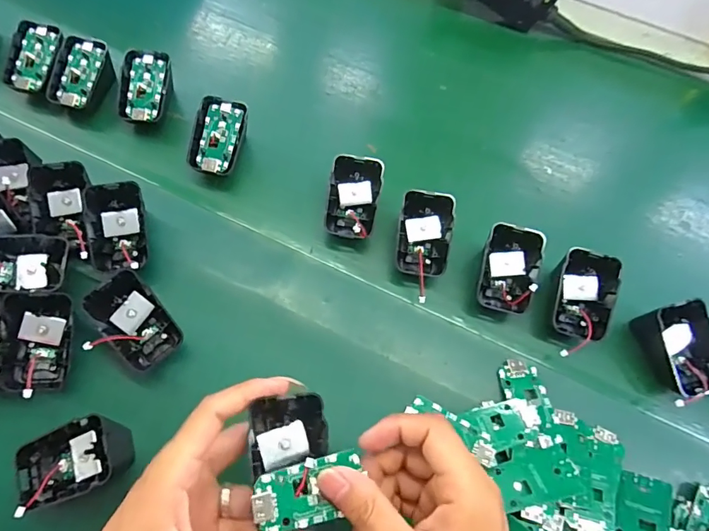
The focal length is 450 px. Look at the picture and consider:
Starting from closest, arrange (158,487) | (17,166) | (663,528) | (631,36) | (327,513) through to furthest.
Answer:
(158,487) → (327,513) → (663,528) → (17,166) → (631,36)

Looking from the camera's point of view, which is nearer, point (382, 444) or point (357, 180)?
point (382, 444)

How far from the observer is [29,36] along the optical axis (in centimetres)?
41.3

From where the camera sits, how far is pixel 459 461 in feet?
0.741

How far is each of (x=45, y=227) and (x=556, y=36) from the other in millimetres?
585

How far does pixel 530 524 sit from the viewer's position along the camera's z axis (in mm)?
298

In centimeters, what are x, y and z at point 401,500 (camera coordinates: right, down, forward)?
(2.8, 14.1, 26.8)

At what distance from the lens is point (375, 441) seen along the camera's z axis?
245mm

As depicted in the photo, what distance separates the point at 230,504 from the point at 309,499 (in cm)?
5.2

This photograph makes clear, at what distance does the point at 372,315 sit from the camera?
35.4 cm

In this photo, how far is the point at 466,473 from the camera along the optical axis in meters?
0.222

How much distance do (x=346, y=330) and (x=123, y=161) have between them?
0.258 metres

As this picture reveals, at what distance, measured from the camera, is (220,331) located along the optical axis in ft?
1.137

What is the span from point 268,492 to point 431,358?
166 millimetres

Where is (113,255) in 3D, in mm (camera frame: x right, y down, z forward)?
(-193, -8, 345)

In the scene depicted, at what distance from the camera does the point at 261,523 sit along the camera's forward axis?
0.735 feet

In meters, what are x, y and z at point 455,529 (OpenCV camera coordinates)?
(0.047, 0.125, 0.214)

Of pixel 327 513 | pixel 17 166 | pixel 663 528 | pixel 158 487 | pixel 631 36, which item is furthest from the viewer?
pixel 631 36

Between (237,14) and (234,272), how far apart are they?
1.054ft

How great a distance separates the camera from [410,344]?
35.0 centimetres

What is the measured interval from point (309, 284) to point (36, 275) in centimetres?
20.6

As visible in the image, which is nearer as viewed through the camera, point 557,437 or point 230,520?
point 230,520

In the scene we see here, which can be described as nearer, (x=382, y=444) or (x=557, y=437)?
(x=382, y=444)
